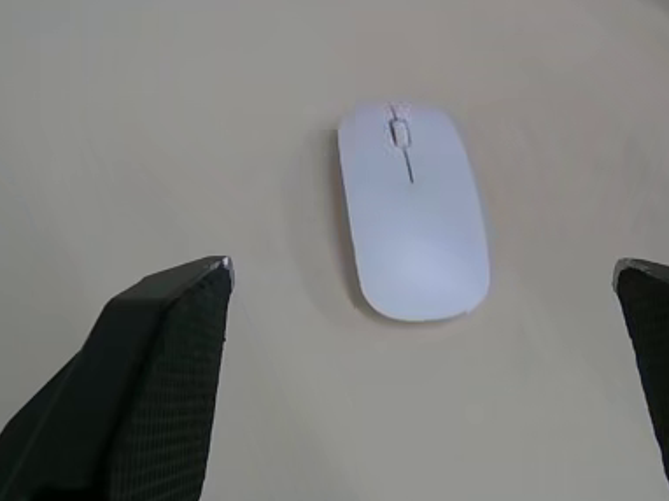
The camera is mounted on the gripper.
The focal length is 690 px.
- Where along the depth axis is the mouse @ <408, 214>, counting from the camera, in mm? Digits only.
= 279
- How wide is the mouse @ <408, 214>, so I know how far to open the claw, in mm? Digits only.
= 56
